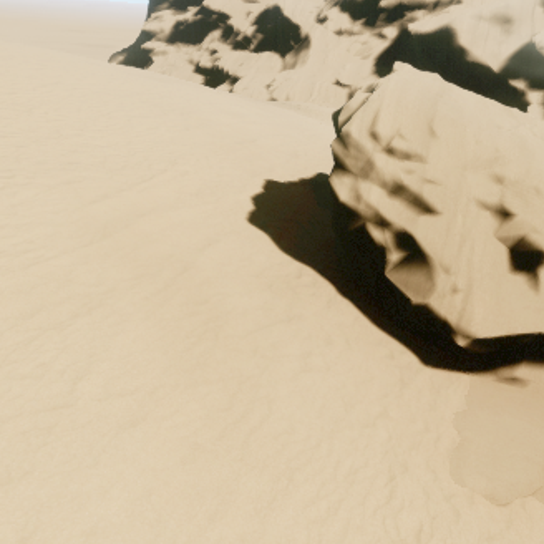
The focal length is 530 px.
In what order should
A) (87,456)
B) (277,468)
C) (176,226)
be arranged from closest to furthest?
(87,456)
(277,468)
(176,226)

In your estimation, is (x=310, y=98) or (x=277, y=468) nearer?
(x=277, y=468)

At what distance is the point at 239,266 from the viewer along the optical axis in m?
10.6

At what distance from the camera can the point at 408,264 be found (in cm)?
946

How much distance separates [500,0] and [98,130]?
121 ft

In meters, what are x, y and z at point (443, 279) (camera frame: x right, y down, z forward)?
(3.00, 0.13, 8.90)

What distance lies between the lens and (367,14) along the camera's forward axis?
46.9 metres

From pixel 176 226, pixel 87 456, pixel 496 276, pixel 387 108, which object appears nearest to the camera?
pixel 87 456

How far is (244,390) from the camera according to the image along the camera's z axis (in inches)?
299

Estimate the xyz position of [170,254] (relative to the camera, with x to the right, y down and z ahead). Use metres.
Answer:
(-1.76, -0.35, 10.11)

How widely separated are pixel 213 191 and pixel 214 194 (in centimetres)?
19

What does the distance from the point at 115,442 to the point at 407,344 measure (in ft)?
17.5

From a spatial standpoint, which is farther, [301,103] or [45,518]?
[301,103]

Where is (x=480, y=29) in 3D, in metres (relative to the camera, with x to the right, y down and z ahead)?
(15.50, -18.21, 36.46)

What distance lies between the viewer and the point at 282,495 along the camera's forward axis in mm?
6372

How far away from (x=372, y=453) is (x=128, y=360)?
345 cm

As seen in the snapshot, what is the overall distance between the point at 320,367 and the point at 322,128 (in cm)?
2192

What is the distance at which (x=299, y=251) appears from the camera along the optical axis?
11849 mm

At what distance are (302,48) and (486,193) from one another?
44259 mm

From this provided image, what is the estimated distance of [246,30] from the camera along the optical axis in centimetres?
5548

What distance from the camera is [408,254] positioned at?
9462 mm

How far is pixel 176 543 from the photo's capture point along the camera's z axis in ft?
18.5

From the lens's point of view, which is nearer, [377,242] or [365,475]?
[365,475]
